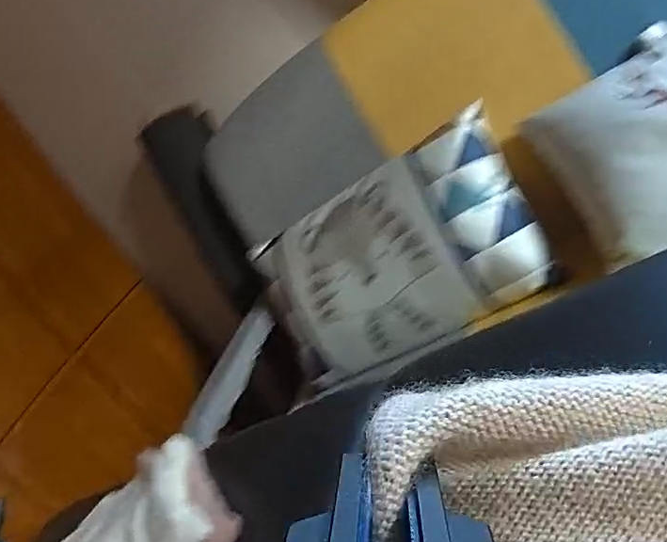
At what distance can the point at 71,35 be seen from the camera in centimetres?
140.3

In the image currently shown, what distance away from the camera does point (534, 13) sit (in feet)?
2.87

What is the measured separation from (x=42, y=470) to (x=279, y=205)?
2.655 feet

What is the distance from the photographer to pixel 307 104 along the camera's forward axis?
1.10 m

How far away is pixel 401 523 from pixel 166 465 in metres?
0.56

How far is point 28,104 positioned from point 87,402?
0.90 meters

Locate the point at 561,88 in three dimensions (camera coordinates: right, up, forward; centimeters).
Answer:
(37.4, 31.2, 88.8)

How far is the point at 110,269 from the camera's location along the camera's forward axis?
1613 mm

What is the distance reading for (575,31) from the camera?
85.7 cm

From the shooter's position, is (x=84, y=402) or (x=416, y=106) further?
(x=84, y=402)

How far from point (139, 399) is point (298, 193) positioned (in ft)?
2.47

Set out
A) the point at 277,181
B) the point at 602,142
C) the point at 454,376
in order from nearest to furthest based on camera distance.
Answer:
the point at 454,376, the point at 602,142, the point at 277,181

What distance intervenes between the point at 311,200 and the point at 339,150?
11.7 cm

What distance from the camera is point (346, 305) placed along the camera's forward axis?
3.372 ft

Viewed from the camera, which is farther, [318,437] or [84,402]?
[84,402]

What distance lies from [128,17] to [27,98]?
443mm

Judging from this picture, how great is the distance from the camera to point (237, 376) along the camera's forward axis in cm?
103.3

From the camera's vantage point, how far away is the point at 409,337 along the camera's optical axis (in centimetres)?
99.0

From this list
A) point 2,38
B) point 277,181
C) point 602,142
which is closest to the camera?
point 602,142

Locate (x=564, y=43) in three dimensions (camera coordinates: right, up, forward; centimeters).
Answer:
(37.8, 39.0, 86.8)

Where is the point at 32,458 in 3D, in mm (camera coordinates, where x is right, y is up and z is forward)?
(-701, -412, 1157)

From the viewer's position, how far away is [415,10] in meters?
0.96

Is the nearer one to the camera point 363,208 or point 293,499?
point 293,499
